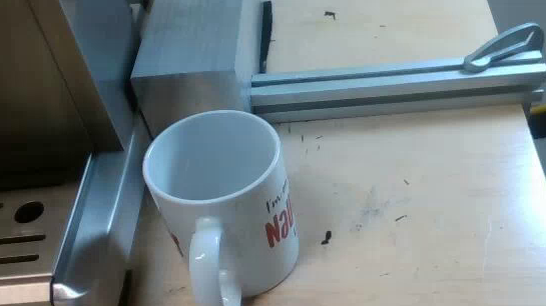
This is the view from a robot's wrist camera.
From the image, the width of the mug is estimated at 7.6 centimeters.
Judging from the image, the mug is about 12.1 centimeters long.
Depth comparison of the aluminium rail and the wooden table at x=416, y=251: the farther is the aluminium rail.
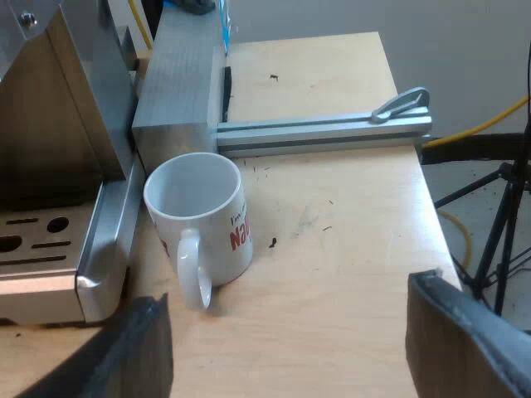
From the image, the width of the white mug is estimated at 7.5 centimeters.
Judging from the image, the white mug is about 12.0 centimeters long.
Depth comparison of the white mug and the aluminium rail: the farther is the aluminium rail.
